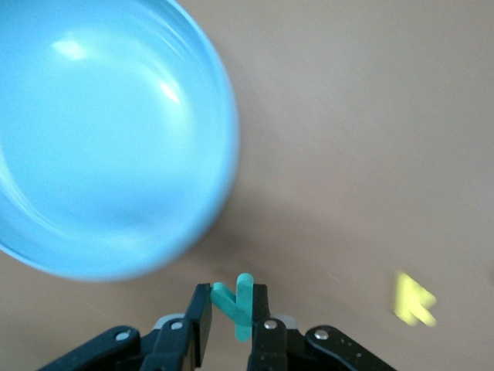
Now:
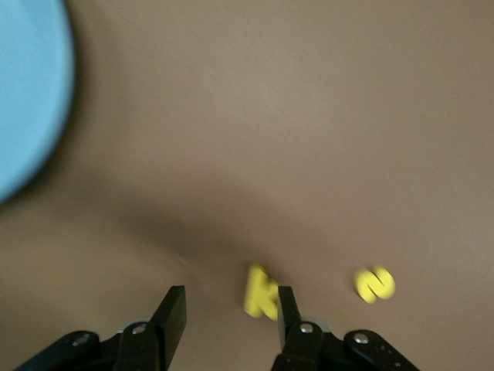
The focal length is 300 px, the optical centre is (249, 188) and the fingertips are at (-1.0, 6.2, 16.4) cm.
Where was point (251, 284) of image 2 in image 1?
[400, 291]
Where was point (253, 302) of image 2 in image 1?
[406, 309]
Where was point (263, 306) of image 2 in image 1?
[416, 312]
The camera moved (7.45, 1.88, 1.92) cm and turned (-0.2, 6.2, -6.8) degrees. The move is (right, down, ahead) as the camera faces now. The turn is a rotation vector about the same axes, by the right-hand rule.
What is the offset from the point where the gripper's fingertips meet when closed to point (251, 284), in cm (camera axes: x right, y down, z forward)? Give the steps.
Match in image 1: (400, 291)
Lens distortion: small
Corrected for the turn = (400, 291) rotated by (0.2, -6.2, 6.8) degrees = (349, 300)
Parallax in x = 349 − 251 = 98 px
Pixels from centre = 349 − 249 = 100 px
Depth = (focal length × move right − pixels from centre × move ahead) / parallax = (300 × 7.45 − 100 × 1.92) / 98 = (2235 − 192) / 98 = 2043 / 98 = 20.8 cm
Right of the camera = (x − centre x) × depth / focal length = (251 − 249) × 20.8 / 300 = 0.1 cm
Down from the camera = (y − centre y) × depth / focal length = (284 − 188) × 20.8 / 300 = 6.7 cm
From the fingertips = (right, down, depth) − fingertips = (0.1, 6.7, 20.8) − (-1.0, 6.2, 16.4) = (1.1, 0.5, 4.4) cm
Between the fingers? no
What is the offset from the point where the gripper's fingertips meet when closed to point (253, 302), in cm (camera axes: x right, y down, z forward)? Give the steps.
Match in image 1: (406, 309)
Lens distortion: small
Corrected for the turn = (406, 309) rotated by (0.2, -6.2, 6.8) degrees = (352, 317)
Parallax in x = 352 − 253 = 99 px
Pixels from centre = 352 − 249 = 103 px
Depth = (focal length × move right − pixels from centre × move ahead) / parallax = (300 × 7.45 − 103 × 1.92) / 99 = (2235 − 197.76) / 99 = 2037.24 / 99 = 20.6 cm
Right of the camera = (x − centre x) × depth / focal length = (253 − 249) × 20.6 / 300 = 0.3 cm
Down from the camera = (y − centre y) × depth / focal length = (302 − 188) × 20.6 / 300 = 7.8 cm
From the fingertips = (right, down, depth) − fingertips = (0.3, 7.8, 20.6) − (-1.0, 6.2, 16.4) = (1.3, 1.6, 4.2) cm
Between the fingers? no
